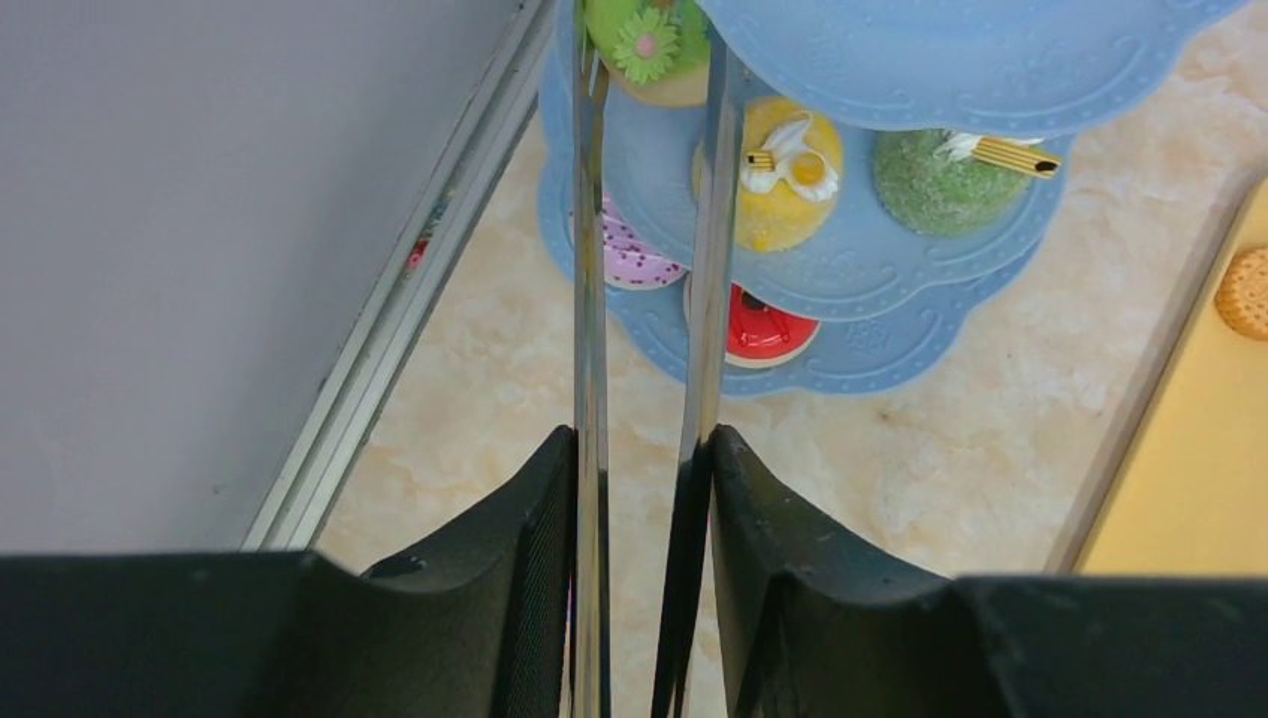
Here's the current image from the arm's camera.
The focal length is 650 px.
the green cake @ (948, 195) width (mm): 30
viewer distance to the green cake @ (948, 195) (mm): 221
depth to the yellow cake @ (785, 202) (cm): 22.1
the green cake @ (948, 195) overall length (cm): 4.9
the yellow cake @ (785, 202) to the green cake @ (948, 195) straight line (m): 0.056
